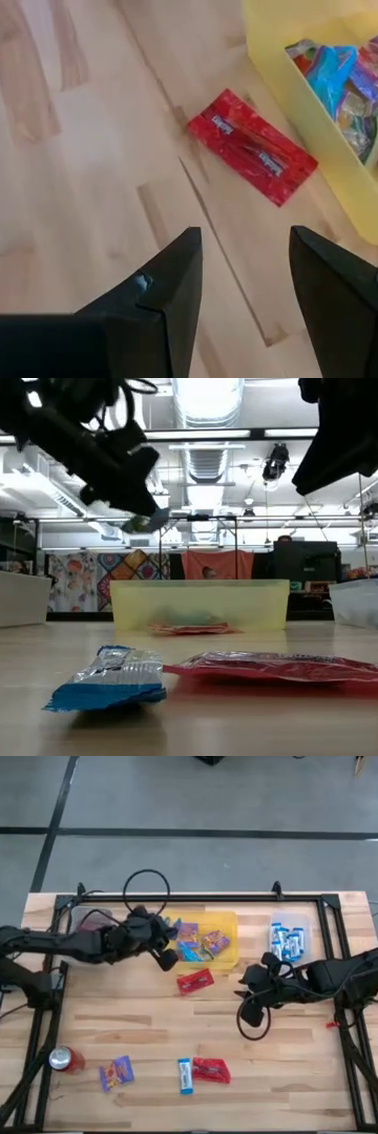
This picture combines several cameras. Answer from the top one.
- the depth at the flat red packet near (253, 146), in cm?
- Looks like 29.6 centimeters.
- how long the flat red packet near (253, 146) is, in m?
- Approximately 0.109 meters.
